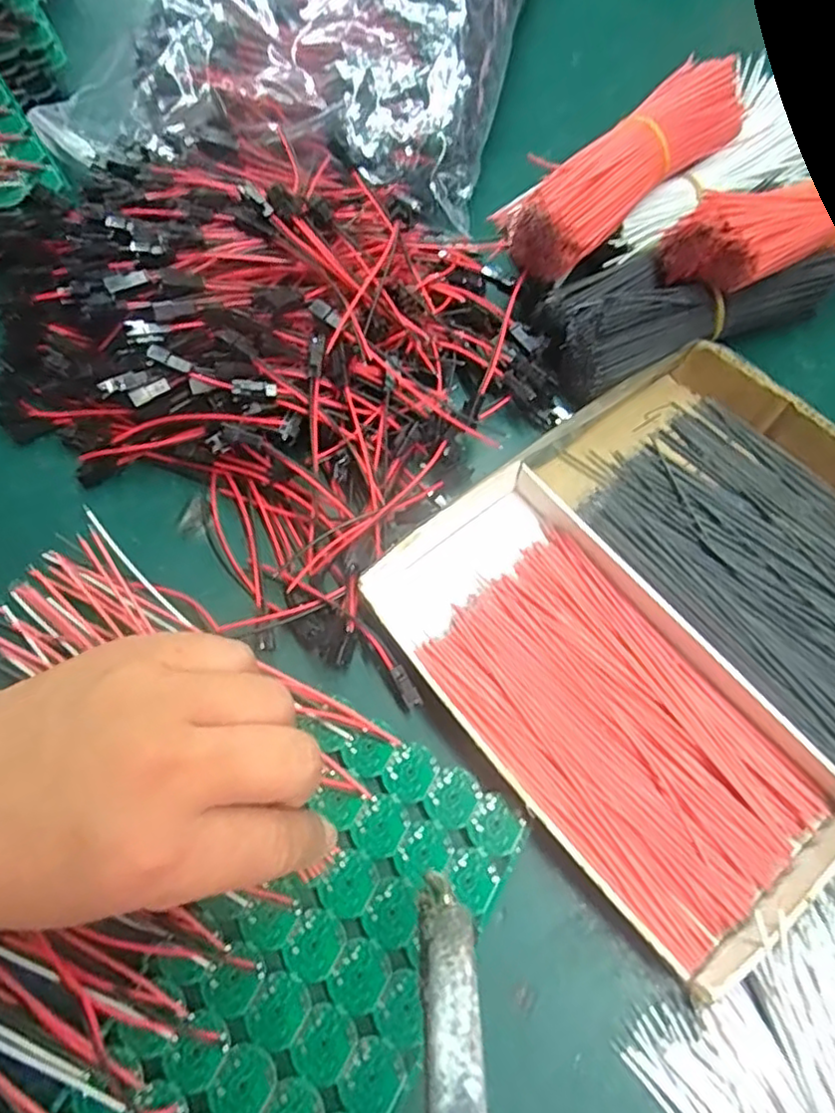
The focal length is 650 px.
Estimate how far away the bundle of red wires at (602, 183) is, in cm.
32.5
